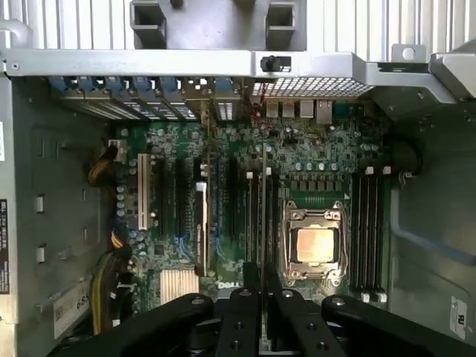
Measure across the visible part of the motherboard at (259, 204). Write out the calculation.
True size ~ 31.7 cm
Edges: (116, 209), (388, 200)
Size in the image = sqrt((388 - 116)**2 + (209 - 200)**2) = 272 px
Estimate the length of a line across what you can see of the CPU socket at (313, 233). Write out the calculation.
True size ~ 8.1 cm
Edges: (313, 278), (314, 209)
Size in the image = sqrt((314 - 313)**2 + (278 - 209)**2) = 69 px
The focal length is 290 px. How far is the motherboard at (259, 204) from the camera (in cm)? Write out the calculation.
Depth = focal length * true size / size in the image = 290 * 31.7 / 272 = 33.8 cm
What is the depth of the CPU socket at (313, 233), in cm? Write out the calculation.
Depth = focal length * true size / size in the image = 290 * 8.1 / 69 = 34.0 cm
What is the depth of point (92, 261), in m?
0.299
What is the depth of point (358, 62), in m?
0.196
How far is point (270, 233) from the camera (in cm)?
34.3
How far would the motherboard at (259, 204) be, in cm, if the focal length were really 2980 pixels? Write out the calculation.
Depth = focal length * true size / size in the image = 2980 * 31.7 / 272 = 347.3 cm
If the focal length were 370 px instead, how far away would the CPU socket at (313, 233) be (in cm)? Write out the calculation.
Depth = focal length * true size / size in the image = 370 * 8.1 / 69 = 43.4 cm
